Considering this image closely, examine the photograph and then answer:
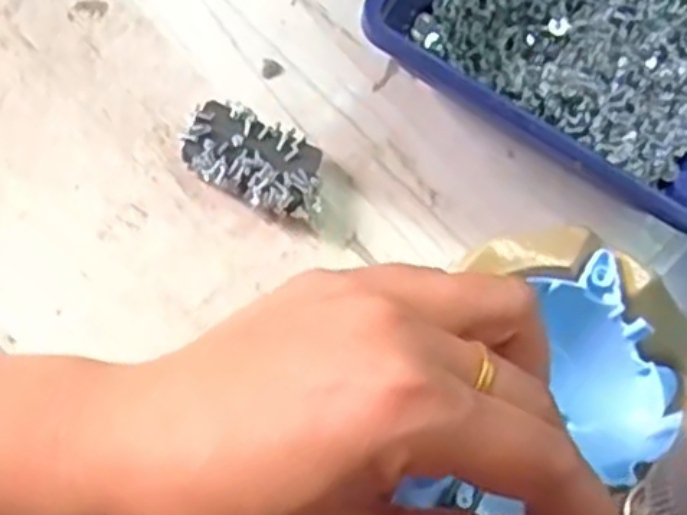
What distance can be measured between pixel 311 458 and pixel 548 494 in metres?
0.056

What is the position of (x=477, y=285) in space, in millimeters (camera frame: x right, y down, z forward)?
(34, 7, 227)

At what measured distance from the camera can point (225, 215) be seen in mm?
338

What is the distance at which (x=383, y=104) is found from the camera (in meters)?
0.363

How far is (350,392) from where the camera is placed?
192 millimetres

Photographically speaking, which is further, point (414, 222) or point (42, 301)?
point (414, 222)

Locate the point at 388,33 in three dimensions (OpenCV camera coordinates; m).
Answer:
(0.015, -0.079, 0.317)

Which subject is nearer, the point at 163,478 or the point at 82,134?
the point at 163,478

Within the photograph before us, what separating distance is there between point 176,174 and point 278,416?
0.165 metres

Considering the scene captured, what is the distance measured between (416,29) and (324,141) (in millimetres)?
55

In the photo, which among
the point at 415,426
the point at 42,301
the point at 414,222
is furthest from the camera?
the point at 414,222

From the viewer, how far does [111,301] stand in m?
0.323

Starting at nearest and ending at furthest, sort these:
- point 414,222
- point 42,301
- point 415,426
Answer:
point 415,426
point 42,301
point 414,222

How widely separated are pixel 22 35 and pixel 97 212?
0.268 feet

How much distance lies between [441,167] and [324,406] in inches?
7.24

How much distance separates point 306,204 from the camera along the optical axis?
0.329 meters

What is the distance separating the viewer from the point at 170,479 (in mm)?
194

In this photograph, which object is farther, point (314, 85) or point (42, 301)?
point (314, 85)

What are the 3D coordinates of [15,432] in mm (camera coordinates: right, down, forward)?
(-80, 43, 203)

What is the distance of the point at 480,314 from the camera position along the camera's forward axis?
22.5cm

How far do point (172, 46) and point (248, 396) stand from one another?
0.202 meters

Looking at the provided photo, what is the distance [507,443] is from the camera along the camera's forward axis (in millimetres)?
196

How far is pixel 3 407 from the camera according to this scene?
0.208 m
